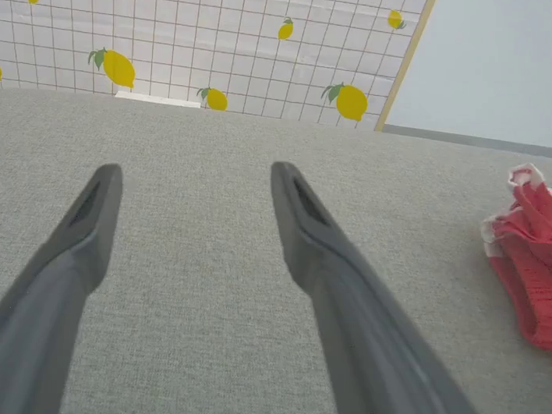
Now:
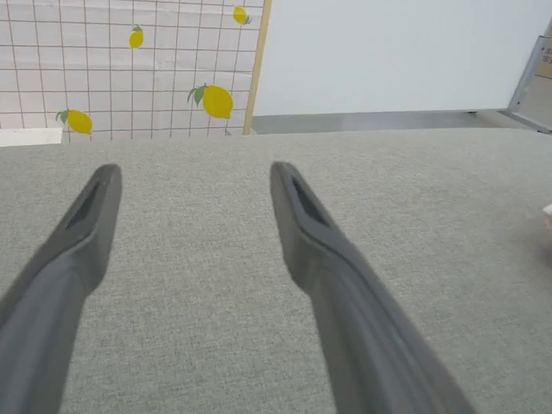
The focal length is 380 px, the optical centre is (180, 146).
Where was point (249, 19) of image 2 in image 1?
[403, 24]
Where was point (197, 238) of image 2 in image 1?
[362, 203]
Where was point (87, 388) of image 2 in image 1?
[287, 278]
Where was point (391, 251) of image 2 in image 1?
hidden
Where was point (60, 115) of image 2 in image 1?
[201, 91]
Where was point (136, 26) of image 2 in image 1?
[288, 19]
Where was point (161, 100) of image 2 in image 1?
[295, 92]
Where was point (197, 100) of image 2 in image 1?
[331, 97]
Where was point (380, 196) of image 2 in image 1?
hidden
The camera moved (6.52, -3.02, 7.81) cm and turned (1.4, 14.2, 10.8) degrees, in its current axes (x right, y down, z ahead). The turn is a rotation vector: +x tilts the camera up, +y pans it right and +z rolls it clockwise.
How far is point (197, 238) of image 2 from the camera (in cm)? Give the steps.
Same point in image 1: (362, 203)
Lens distortion: small
Corrected for the turn = (362, 203) rotated by (-1.4, -14.2, -10.8) degrees = (265, 183)
Shift in x = 265 - 197 = 68 px
Pixels from centre = 265 - 180 = 85 px
Depth = (focal length × move right - pixels from centre × move ahead) / shift = (380 × 6.52 - 85 × 7.81) / 68 = (2477.6 - 663.85) / 68 = 1813.75 / 68 = 26.7 cm
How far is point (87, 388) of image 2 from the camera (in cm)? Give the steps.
Same point in image 1: (287, 278)
Lens distortion: small
Corrected for the turn = (287, 278) rotated by (-1.4, -14.2, -10.8) degrees = (214, 269)
Shift in x = 214 - 87 = 127 px
Pixels from centre = 214 - 180 = 34 px
Depth = (focal length × move right - pixels from centre × move ahead) / shift = (380 × 6.52 - 34 × 7.81) / 127 = (2477.6 - 265.54) / 127 = 2212.06 / 127 = 17.4 cm
